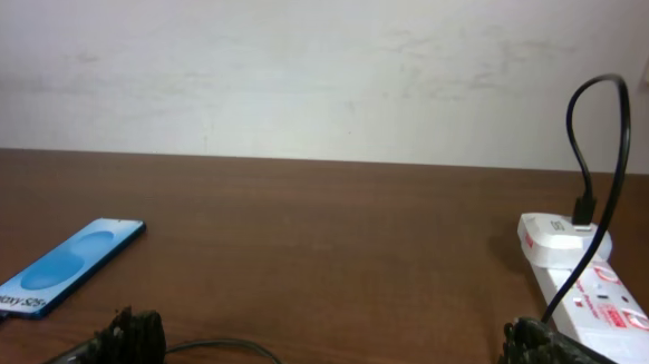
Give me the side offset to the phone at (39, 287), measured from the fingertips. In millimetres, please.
298 millimetres left
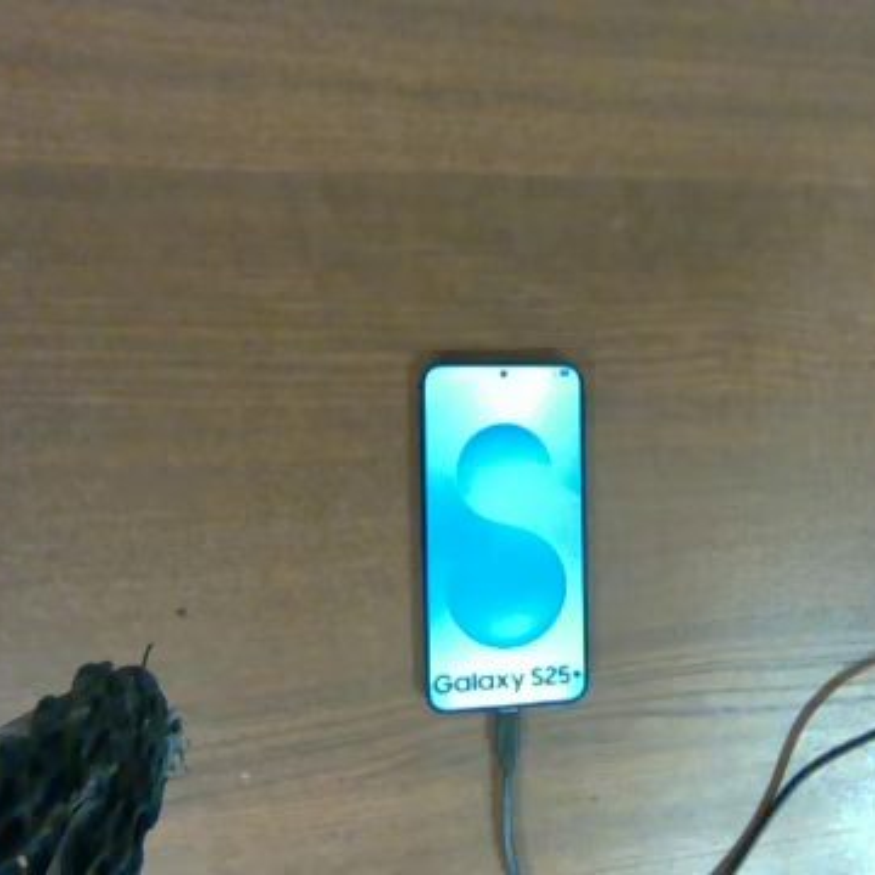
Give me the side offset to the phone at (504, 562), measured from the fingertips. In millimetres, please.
24 millimetres left
